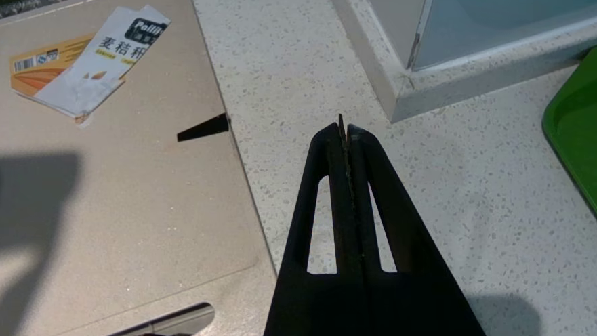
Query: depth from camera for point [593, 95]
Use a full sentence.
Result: The camera is separated from point [593, 95] by 14.4 inches.
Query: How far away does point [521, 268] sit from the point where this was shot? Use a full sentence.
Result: Point [521, 268] has a depth from the camera of 12.8 inches.
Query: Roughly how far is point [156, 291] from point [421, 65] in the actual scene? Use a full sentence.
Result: In the real scene, point [156, 291] and point [421, 65] are separated by 10.4 inches, point to point.
